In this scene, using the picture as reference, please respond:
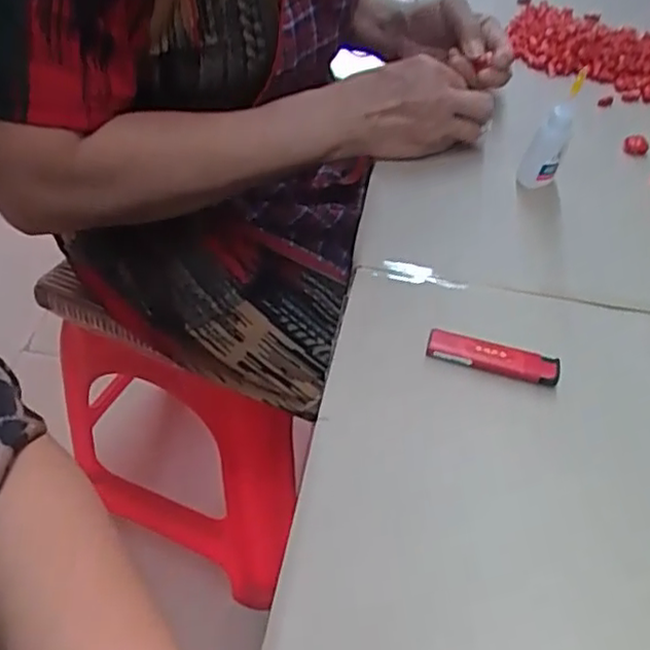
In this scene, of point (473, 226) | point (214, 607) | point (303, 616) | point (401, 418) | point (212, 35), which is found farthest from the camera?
point (214, 607)

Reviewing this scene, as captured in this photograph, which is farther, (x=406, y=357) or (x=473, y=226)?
(x=473, y=226)

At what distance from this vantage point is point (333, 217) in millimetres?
639

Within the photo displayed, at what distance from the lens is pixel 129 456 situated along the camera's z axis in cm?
96.7

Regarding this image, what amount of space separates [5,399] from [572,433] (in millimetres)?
284

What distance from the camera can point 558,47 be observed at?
0.674 metres

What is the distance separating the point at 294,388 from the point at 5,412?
36.6cm

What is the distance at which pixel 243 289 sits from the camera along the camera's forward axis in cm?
62.0

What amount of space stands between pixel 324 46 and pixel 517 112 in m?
0.182

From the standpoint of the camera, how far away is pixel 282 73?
21.71 inches

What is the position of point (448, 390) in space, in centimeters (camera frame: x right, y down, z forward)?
(6.9, 3.6, 37.8)

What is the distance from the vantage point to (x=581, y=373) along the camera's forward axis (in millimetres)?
394

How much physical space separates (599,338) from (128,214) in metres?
0.329

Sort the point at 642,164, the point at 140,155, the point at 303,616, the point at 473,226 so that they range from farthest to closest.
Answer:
1. the point at 473,226
2. the point at 642,164
3. the point at 140,155
4. the point at 303,616

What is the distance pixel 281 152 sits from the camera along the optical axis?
1.661ft

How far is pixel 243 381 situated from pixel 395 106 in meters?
0.294

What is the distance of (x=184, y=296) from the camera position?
61.8cm

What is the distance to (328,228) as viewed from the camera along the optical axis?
25.61 inches

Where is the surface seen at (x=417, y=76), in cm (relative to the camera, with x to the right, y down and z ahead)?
(7.1, -19.2, 52.4)

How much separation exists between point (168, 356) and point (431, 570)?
43.9 centimetres

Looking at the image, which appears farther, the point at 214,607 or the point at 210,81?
the point at 214,607

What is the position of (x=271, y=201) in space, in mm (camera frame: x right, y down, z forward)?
(-49, -113, 615)
